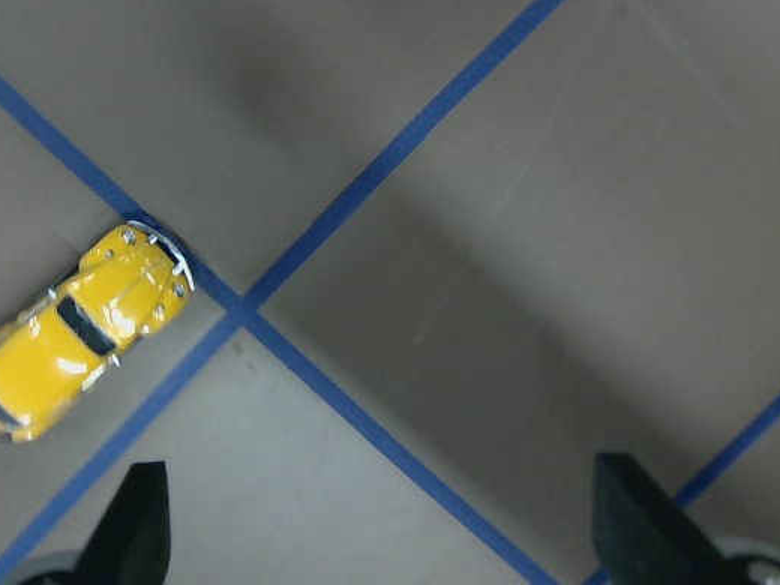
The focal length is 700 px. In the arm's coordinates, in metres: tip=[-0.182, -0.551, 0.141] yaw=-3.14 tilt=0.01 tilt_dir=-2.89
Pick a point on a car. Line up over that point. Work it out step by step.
Car: pixel (21, 381)
Where the gripper would land: (346, 322)
Gap right in the image ≈ -0.138 m
Gap up in the image ≈ -0.020 m
Image right, in the arm's axes = (cos(yaw), sin(yaw)) = (cos(-3.14), sin(-3.14)) = (-1.000, -0.002)
Image up, in the arm's axes = (-sin(yaw), cos(yaw)) = (0.002, -1.000)
Move = gap right × image right + gap up × image up = -0.138 × (-1.000, -0.002) + (-0.020) × (0.002, -1.000) = (0.138, 0.020) m
Goal = tip + move = (-0.182, -0.551) + (0.138, 0.020) = (-0.044, -0.531) m
Distance to move = √(0.138² + 0.020²) = 0.139 m
Lined up before the move (within 0.02 m)? 0.139 ≥ 0.02, so no
